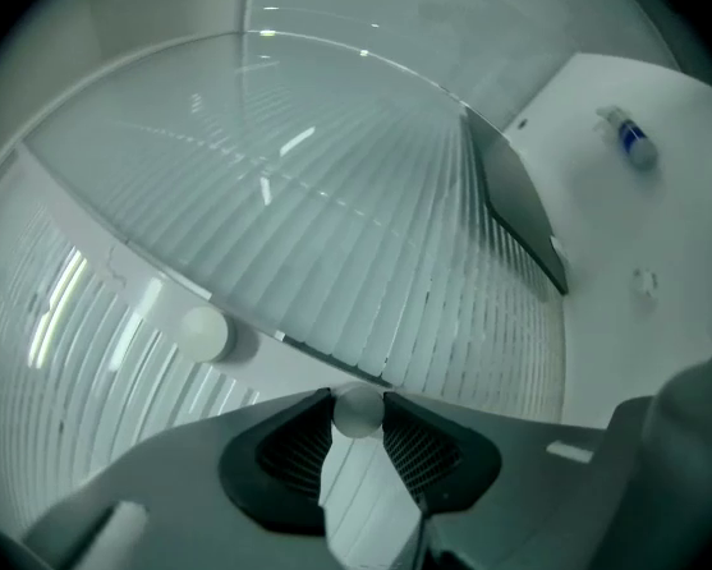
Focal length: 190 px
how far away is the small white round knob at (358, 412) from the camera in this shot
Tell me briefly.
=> Roughly 9.2 centimeters.
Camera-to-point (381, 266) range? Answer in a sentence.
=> Its depth is about 17.4 centimeters.
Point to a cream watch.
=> This image doesn't seem to have a cream watch in it.
